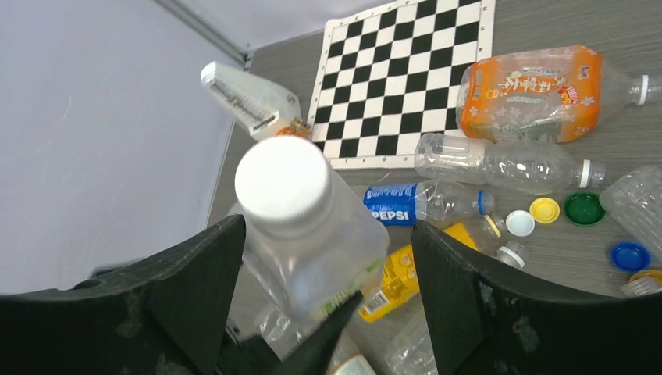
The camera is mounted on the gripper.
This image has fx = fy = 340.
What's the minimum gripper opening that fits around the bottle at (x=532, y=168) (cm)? 5.2 cm
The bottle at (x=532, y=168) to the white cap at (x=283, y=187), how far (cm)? 34.4 cm
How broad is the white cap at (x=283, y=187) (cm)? 3.8 cm
